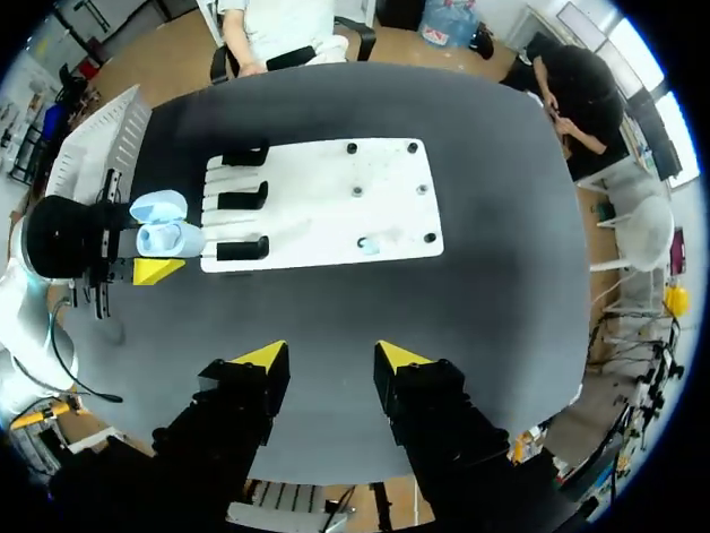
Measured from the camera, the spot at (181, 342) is 9.8 inches away.
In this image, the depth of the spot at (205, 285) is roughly 10.1 inches.
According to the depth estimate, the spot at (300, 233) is 10.5 inches from the camera.
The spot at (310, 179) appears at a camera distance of 10.7 inches.
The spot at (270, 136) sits 11.0 inches from the camera.
